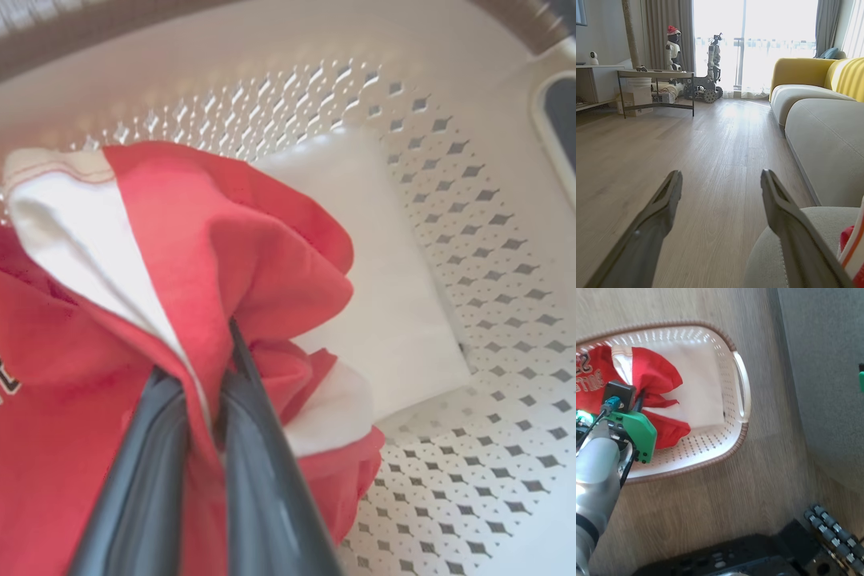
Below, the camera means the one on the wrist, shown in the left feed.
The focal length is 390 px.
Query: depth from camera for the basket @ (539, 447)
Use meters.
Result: 0.190 m
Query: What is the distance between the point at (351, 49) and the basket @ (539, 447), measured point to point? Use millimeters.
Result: 185 mm
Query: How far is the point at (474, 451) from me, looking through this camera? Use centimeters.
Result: 20.7 cm
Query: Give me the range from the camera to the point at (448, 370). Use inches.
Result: 9.2 in
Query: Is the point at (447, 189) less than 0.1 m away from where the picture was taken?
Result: no
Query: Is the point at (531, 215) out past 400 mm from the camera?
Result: no
